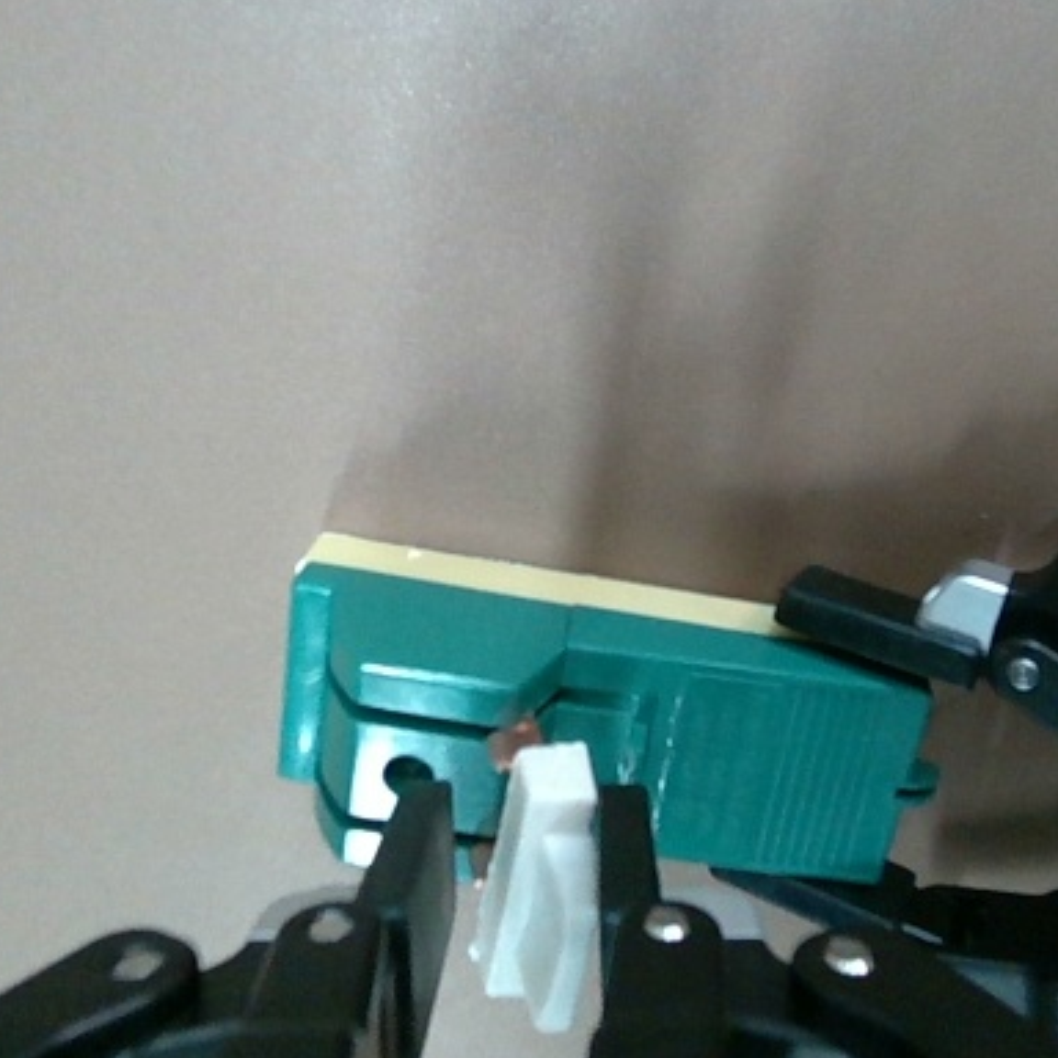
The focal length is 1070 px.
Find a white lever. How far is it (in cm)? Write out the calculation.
Location: (541, 877)
Opposite edges: (529, 1010), (549, 744)
Size in the image = sqrt((549 - 529)**2 + (1010 - 744)**2) = 267 px
Physical size ~ 3.7 cm
Distance from the camera = focal length * physical size / size in the image = 1070 * 3.7 / 267 = 14.8 cm
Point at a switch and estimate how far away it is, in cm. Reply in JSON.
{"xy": [646, 742], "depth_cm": 19.2}
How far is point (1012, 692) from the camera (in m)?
0.182
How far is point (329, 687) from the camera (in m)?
0.189
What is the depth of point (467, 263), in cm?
20.1
